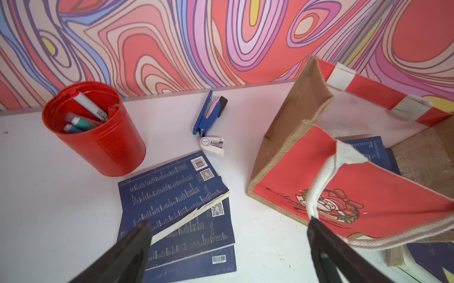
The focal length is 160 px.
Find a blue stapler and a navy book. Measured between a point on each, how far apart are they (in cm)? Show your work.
Blue stapler: at (215, 103), depth ≈ 48.2 cm
Navy book: at (172, 193), depth ≈ 31.9 cm
Gap across the image ≈ 21.6 cm
Depth gap = 48.2 - 31.9 = 16.3 cm
Straight-line distance = √(gap across the image² + depth gap²) = √(21.6² + 16.3²) = 27.1 cm
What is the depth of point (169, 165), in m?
0.362
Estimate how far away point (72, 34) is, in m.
0.338
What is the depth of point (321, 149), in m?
0.204
